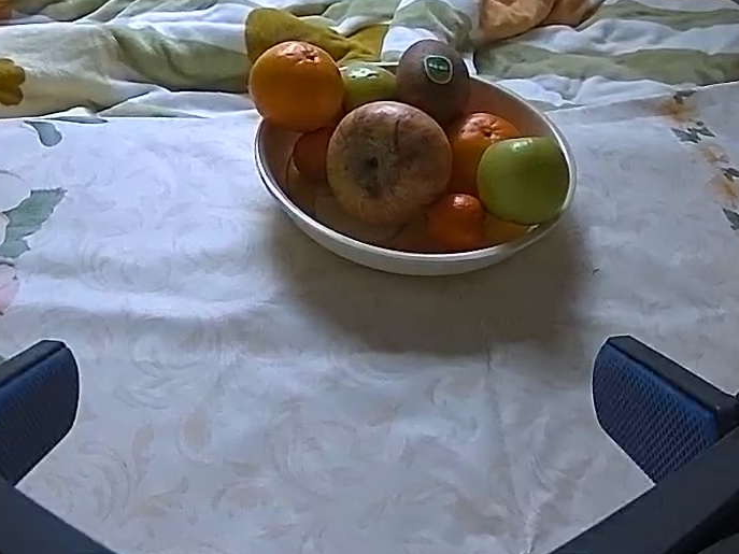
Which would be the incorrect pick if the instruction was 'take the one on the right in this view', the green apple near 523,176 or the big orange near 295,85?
the big orange
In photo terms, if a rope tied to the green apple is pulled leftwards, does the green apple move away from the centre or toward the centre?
toward the centre
